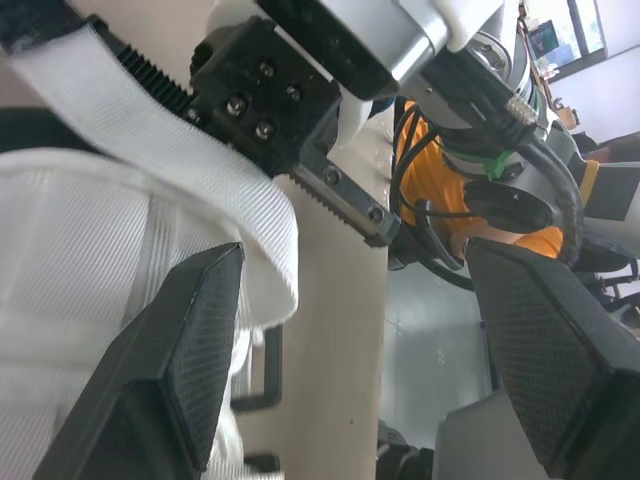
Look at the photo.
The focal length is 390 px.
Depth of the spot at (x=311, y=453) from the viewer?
0.192 m.
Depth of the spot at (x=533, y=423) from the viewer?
0.073 m.
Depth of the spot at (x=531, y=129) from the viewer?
0.117 m.
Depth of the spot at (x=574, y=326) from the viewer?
0.062 m.
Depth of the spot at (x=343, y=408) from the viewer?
0.218 m.
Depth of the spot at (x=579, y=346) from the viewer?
0.060 m.
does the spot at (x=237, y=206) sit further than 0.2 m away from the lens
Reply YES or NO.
NO.
